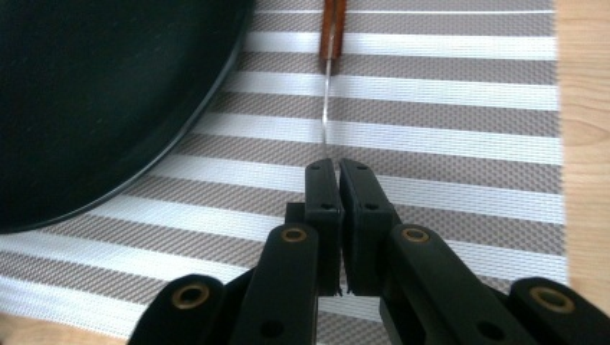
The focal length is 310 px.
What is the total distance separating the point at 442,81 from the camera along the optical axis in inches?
5.30

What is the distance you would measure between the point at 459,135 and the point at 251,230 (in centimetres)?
9.6

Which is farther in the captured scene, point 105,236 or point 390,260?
point 105,236

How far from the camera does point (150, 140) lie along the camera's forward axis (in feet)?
0.42

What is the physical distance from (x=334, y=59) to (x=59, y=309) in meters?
0.17

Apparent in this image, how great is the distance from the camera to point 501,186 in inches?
4.76

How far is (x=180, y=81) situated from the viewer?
143mm

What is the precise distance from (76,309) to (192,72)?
119 mm

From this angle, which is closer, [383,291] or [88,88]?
[383,291]

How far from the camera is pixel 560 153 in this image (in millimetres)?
120

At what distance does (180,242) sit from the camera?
0.14 m

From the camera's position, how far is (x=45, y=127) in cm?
15.4

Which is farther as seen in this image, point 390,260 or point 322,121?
point 322,121

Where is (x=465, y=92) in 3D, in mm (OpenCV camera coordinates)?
(69, -34, 132)

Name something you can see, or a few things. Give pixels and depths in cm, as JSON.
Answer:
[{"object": "striped placemat", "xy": [445, 108], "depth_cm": 13.2}, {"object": "black plate", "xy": [92, 92], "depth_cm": 15.5}]

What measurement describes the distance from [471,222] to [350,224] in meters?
0.07

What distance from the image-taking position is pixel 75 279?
5.62 inches

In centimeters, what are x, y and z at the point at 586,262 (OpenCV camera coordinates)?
(10.1, 3.2, 11.0)
